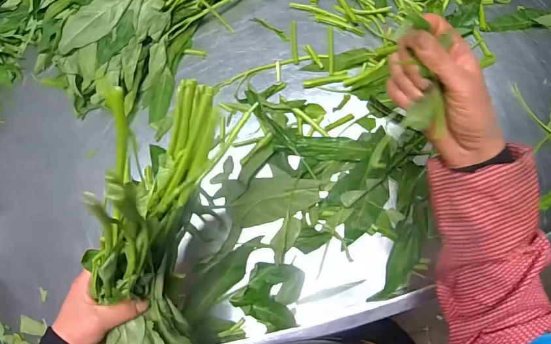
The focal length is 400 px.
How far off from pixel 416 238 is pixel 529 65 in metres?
0.331

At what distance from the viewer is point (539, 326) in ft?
0.907

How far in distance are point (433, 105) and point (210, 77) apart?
1.210 ft

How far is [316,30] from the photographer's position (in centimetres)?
57.4

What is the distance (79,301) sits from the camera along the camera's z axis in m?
0.359

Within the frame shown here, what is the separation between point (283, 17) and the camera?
0.583 metres

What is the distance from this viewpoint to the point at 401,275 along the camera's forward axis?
502 mm

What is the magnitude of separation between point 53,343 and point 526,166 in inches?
18.35

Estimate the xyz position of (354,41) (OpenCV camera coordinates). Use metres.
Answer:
(0.122, -0.193, 0.569)

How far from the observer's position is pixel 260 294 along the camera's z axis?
0.513 metres

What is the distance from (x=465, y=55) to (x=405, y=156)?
9.41 inches

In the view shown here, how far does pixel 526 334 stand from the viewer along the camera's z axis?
27.7cm

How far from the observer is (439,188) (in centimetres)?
32.0

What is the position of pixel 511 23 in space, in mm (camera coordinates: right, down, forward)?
(397, -234, 537)

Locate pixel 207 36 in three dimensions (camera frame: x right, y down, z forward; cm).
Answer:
(-10.1, -21.3, 59.4)

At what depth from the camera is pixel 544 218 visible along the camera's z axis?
48.8 centimetres

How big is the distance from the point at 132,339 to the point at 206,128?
0.229m
